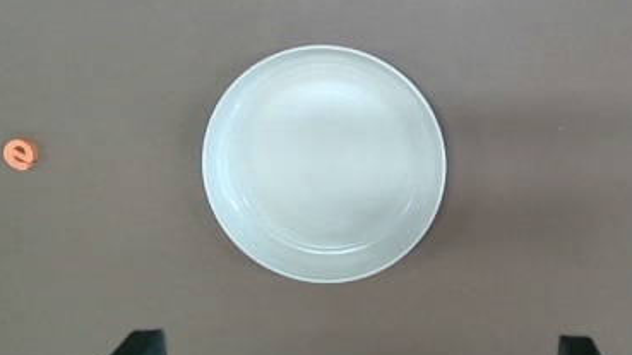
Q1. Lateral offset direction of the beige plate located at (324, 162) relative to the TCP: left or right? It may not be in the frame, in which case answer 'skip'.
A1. Left for the beige plate located at (324, 162).

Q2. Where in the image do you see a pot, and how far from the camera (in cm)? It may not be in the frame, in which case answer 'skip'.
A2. skip

